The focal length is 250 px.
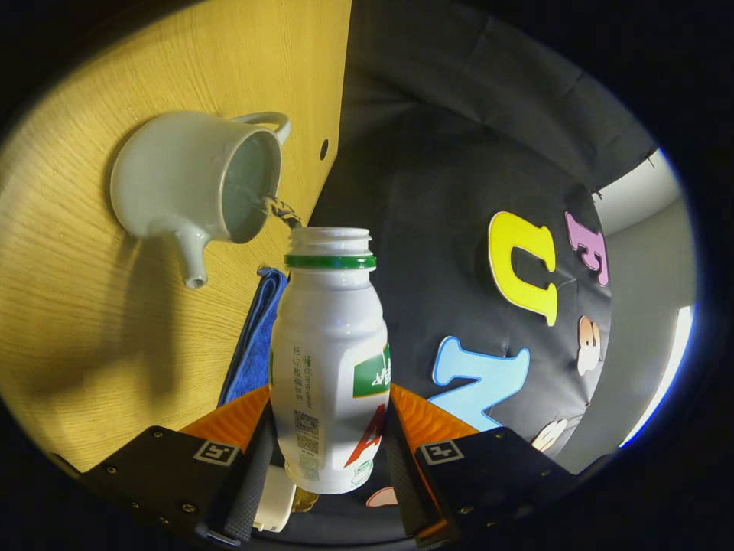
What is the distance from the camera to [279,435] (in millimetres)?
95

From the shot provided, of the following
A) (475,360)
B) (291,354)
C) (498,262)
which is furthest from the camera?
(498,262)

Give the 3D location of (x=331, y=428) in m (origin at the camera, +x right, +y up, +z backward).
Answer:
(-0.012, -0.071, -0.081)

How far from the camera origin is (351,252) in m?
0.087

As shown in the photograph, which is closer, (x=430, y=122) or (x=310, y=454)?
(x=310, y=454)

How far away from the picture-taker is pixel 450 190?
1.890 feet

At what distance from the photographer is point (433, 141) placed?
22.59 inches

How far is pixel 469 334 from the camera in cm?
47.6

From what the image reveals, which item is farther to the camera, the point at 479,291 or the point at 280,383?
the point at 479,291

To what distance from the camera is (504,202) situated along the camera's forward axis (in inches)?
23.37

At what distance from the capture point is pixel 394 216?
0.542 meters

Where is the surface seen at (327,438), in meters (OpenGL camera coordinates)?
(-0.014, -0.078, -0.081)

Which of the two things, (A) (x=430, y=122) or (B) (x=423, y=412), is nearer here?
(B) (x=423, y=412)

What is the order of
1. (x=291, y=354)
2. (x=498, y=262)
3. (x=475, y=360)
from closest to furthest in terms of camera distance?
(x=291, y=354), (x=475, y=360), (x=498, y=262)

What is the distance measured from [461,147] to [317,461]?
798 millimetres

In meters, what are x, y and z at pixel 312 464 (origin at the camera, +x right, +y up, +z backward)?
(-0.023, -0.112, -0.088)

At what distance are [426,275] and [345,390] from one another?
447 millimetres

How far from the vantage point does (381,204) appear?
1.795ft

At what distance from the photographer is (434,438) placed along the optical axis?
75 mm

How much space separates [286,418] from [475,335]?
48.0 cm

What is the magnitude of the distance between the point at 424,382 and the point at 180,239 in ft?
1.597

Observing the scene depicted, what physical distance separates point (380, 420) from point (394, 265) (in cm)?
42.5

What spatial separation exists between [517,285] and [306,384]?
602mm
